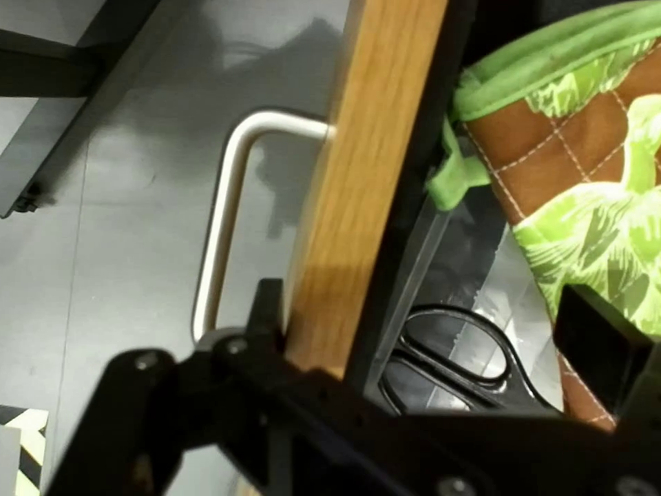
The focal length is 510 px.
Could you estimate how far the spot at pixel (162,303) is from the camera? Tell me briefly.
It's roughly 42.1 in from the lens.
What depth would a depth sensor at the camera report for the floor at (133,275)? Tell me briefly.
Roughly 41.3 in.
What depth would a depth sensor at the camera report for the spot at pixel (273,255)? Tell me briefly.
Approximately 41.3 in.
Range to the spot at pixel (11,245)? Tell me briefly.
40.0 in from the camera.
From where this photo was taken, how far away is the spot at pixel (187,180)? Tell me briefly.
Maybe 39.3 in.
